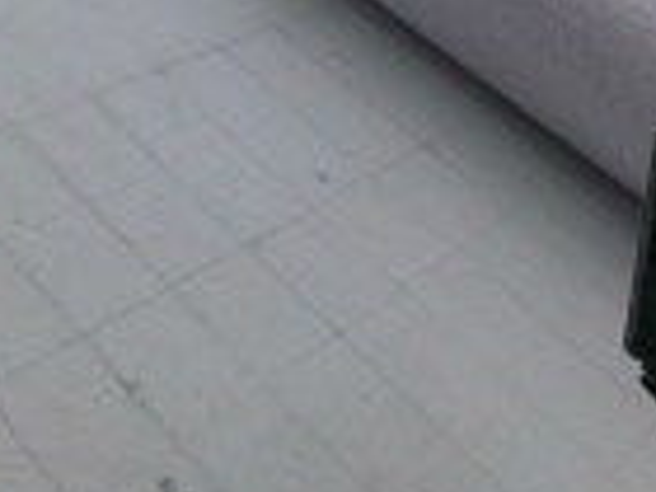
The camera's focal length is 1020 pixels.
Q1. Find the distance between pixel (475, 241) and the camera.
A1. 21.5 centimeters

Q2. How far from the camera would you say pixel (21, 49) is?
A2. 20.8 centimeters

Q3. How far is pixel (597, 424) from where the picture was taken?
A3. 19.1 centimeters

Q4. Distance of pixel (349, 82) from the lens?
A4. 23.9 centimeters

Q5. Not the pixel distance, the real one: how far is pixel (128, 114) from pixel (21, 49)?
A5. 2.8 centimeters

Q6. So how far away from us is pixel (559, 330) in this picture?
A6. 20.5 centimeters

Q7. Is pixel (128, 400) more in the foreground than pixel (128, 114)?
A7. Yes

